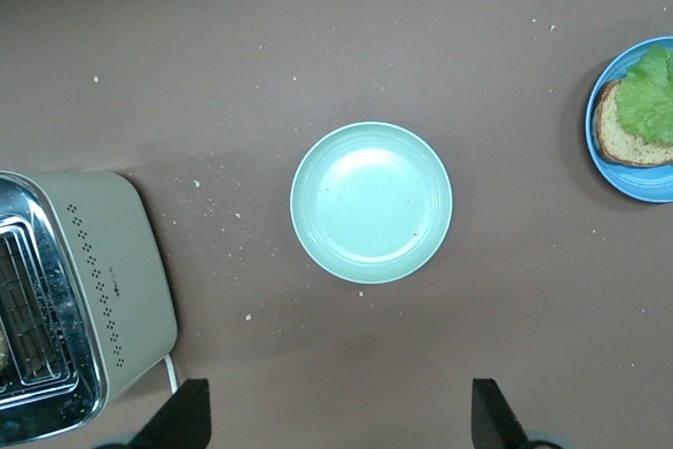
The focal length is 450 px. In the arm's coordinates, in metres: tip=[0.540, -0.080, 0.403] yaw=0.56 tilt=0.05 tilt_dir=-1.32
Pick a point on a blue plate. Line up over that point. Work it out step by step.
Blue plate: at (370, 192)
Spot straight below the gripper: (367, 226)
Offset right in the image: about 0.005 m
Offset up in the image: about 0.043 m
Image right, in the arm's axes = (cos(yaw), sin(yaw)) = (cos(0.56), sin(0.56)) = (0.847, 0.531)
Image up, in the arm's axes = (-sin(yaw), cos(yaw)) = (-0.531, 0.847)
Move = offset right * image right + offset up * image up = 0.005 * (0.847, 0.531) + 0.043 * (-0.531, 0.847) = (-0.019, 0.039) m
New position = tip + move = (0.540, -0.080) + (-0.019, 0.039) = (0.521, -0.041) m
Length of the move = sqrt((-0.019)^2 + 0.039^2) = 0.043 m
Lined up before moving (within 0.02 m)? 0.043 >= 0.02, so no
